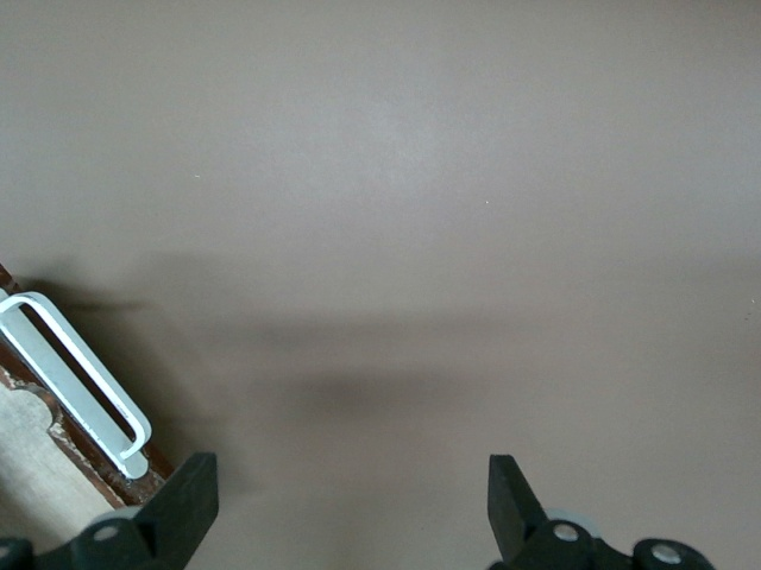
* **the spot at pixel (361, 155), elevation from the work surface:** 0 millimetres.
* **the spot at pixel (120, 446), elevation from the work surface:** 162 millimetres.
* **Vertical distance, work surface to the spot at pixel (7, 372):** 179 millimetres.
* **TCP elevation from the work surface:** 388 millimetres.
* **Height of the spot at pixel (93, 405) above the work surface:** 155 millimetres.
